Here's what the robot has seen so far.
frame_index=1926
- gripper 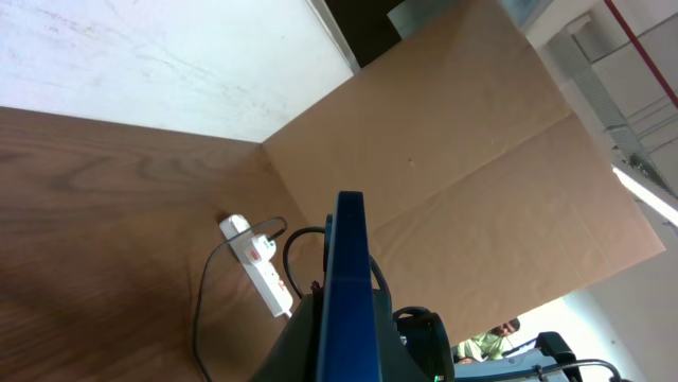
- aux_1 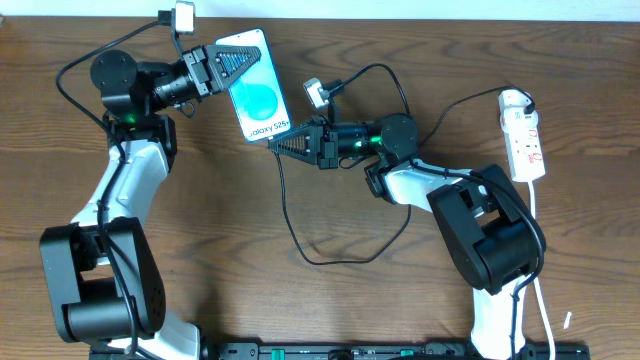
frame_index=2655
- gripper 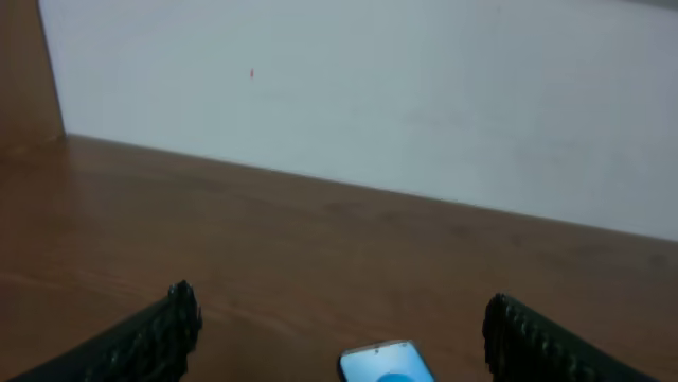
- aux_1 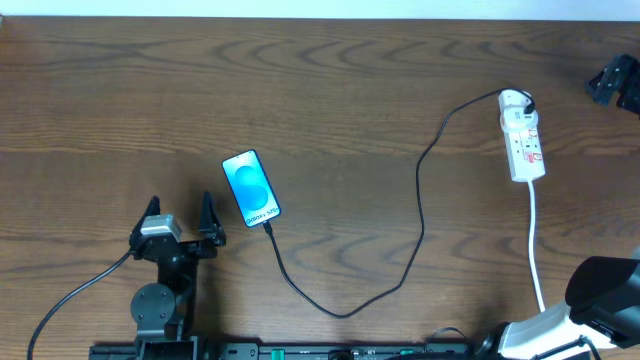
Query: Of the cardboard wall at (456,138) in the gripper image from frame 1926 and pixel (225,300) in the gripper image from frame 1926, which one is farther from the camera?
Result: Farther: the cardboard wall at (456,138) in the gripper image from frame 1926
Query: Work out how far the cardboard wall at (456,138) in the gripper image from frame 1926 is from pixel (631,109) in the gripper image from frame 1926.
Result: About 97.7 inches.
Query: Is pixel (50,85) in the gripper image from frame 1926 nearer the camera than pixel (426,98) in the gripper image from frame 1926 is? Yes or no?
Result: yes
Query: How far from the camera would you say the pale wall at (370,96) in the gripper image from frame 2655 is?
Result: The pale wall at (370,96) in the gripper image from frame 2655 sits about 22.6 inches away.
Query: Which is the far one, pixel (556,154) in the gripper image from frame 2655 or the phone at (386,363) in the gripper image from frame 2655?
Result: Pixel (556,154) in the gripper image from frame 2655, by depth.
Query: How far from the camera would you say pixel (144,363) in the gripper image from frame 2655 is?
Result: 2.9 inches.
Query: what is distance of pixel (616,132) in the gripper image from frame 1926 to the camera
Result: It's 107.8 inches away.
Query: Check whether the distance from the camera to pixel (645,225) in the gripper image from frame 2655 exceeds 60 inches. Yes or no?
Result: no
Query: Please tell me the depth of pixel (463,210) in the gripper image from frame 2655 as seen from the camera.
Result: I'd estimate 24.1 inches.
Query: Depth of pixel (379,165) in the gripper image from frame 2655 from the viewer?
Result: Close to 24.4 inches.
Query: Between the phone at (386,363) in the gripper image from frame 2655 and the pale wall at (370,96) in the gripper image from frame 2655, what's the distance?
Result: Around 16.3 inches, point to point.
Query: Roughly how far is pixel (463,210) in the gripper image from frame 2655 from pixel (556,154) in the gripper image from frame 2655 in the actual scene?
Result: They're about 7.3 inches apart.
